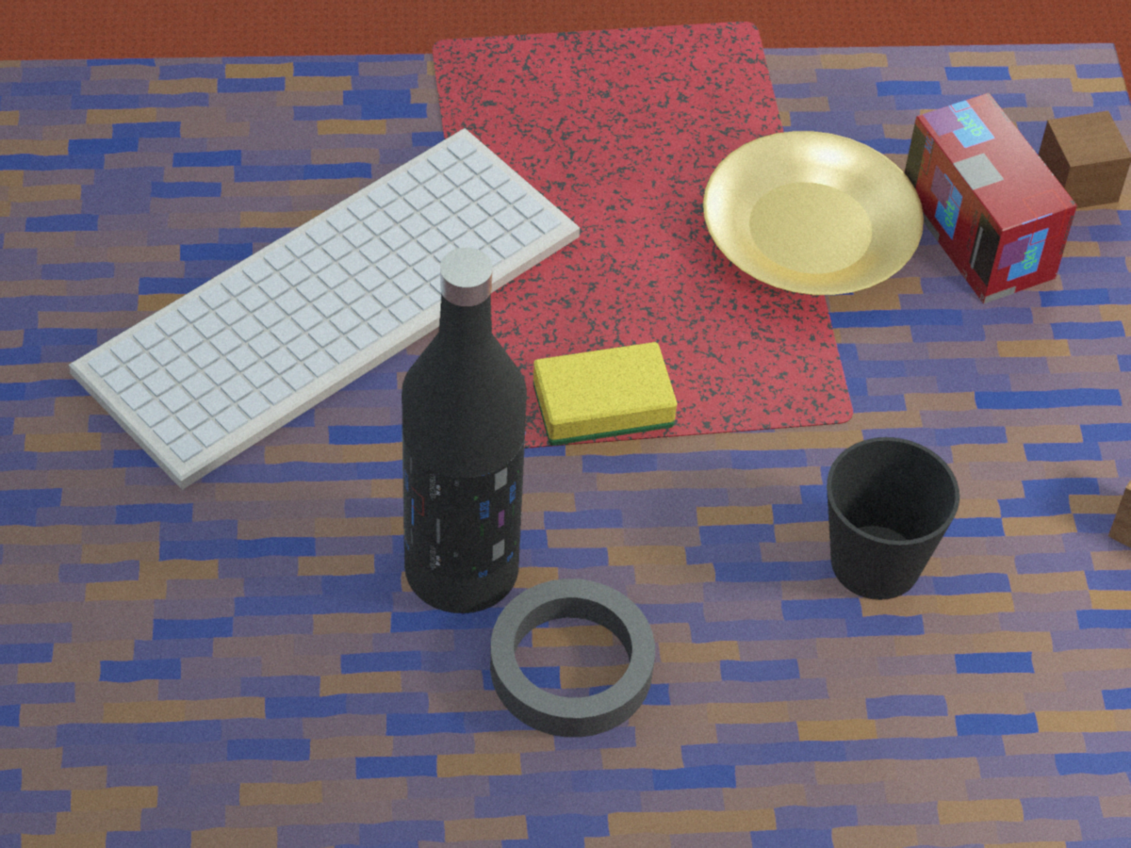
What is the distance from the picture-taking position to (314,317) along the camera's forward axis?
1.795 m

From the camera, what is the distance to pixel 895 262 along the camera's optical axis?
6.055ft

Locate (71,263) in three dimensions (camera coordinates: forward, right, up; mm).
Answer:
(1841, -356, 116)

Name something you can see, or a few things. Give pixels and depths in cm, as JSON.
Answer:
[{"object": "cube", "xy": [1087, 157], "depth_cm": 187.9}]

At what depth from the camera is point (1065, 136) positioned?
1891mm

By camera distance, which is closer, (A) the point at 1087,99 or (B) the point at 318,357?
(B) the point at 318,357

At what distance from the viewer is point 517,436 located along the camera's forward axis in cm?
155.1

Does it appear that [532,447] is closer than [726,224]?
Yes

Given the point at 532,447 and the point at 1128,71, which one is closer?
the point at 532,447

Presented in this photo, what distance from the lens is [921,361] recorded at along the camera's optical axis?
1817mm

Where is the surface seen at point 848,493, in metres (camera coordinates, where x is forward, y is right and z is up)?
(1.690, 0.187, -0.046)

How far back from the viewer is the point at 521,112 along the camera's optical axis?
1949 millimetres

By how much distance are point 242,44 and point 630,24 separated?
1.539 ft

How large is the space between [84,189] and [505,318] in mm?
333

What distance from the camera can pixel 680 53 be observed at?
1996mm

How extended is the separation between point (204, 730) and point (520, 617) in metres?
0.213

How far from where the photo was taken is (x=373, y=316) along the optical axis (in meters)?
1.801

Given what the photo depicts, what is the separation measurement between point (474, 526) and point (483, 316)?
6.86 inches
